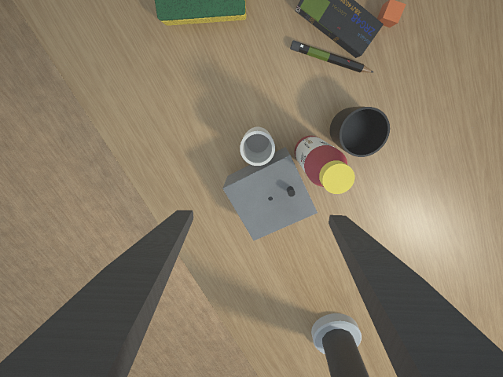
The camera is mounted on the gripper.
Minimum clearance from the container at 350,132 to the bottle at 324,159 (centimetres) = 1.0
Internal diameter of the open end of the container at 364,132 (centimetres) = 5.5
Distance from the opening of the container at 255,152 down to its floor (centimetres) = 5.9
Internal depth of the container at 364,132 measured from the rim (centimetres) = 4.4
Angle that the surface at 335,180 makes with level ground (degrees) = 0
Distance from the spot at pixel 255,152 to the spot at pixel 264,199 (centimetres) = 7.5
